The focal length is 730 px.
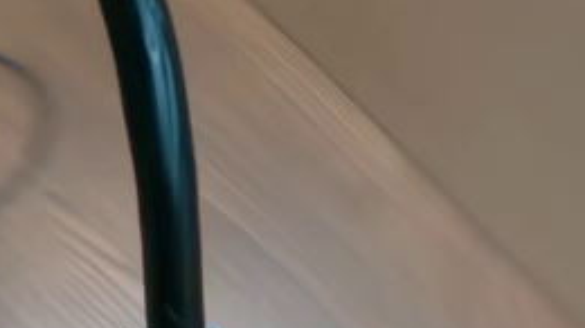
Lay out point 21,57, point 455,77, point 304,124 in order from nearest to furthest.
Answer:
point 21,57
point 455,77
point 304,124

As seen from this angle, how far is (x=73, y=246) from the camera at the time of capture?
20.73 inches

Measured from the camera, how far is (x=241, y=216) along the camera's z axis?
0.596 m

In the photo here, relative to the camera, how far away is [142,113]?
71mm

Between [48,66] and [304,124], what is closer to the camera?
[48,66]

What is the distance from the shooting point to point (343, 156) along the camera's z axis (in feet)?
2.162

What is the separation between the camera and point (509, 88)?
22.62 inches

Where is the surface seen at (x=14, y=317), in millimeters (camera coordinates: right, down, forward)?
(-193, 107, 494)

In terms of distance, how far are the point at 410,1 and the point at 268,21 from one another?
0.488ft

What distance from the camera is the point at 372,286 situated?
63.2cm

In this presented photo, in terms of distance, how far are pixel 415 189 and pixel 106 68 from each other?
29.6 centimetres

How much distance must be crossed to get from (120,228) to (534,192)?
1.112 feet

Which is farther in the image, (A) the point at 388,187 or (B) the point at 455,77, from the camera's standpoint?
(A) the point at 388,187

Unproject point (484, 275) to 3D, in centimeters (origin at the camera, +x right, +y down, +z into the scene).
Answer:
(16.8, 9.8, 68.8)

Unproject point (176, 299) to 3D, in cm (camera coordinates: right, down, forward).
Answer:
(-1.2, 1.4, 7.6)

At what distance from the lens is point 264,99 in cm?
64.0

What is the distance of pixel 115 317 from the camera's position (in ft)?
1.726

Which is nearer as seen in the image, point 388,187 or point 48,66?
point 48,66

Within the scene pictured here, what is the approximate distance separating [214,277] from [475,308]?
24.4 cm

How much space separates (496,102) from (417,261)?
158mm

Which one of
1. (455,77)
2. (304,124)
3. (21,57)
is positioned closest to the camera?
(21,57)

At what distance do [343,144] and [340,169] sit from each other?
2.4cm

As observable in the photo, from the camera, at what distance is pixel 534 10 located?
0.517 meters
